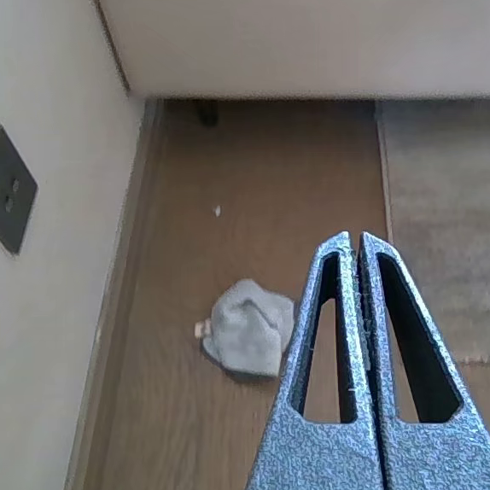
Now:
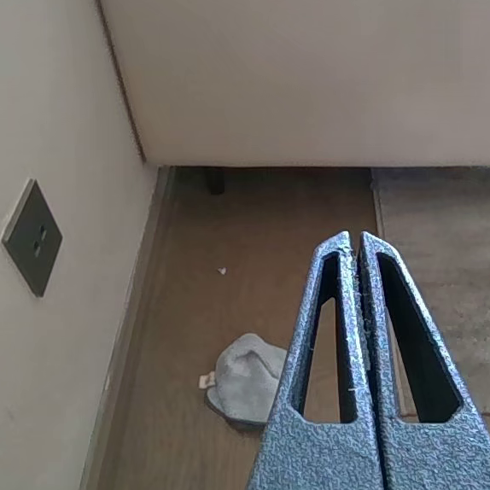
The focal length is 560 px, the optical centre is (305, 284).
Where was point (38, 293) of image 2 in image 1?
[13, 251]
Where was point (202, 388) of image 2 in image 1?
[198, 337]
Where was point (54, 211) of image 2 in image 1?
[25, 158]
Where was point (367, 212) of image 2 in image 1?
[371, 147]
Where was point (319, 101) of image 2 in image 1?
[320, 23]
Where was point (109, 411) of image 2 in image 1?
[101, 364]
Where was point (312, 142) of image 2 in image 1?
[311, 71]
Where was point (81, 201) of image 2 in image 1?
[57, 142]
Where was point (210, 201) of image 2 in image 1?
[202, 134]
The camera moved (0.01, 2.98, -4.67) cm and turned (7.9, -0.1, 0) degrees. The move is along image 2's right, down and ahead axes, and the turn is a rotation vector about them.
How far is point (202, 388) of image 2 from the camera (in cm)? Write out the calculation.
Match in image 1: (198, 337)
Lens distortion: small
Without the rotation = (198, 337) rotated by (-7.9, 0.1, 0) degrees = (197, 416)
Shift in y = 416 - 388 = 28 px
Pixels from centre = 416 - 284 = 132 px
Depth = (focal length * move down - pixels from centre * move ahead) / shift = (560 * 2.98 - 132 * (-4.67)) / 28 = (1668.8 - (-616.44)) / 28 = 2285.24 / 28 = 81.6 cm
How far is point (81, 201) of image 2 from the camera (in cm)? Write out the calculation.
Match in image 1: (57, 142)
Lens distortion: small
Without the rotation = (57, 142) rotated by (-7.9, 0.1, 0) degrees = (64, 222)
Shift in y = 222 - 201 = 21 px
Pixels from centre = 222 - 284 = -62 px
Depth = (focal length * move down - pixels from centre * move ahead) / shift = (560 * 2.98 - (-62) * (-4.67)) / 21 = (1668.8 - 289.54) / 21 = 1379.26 / 21 = 65.7 cm
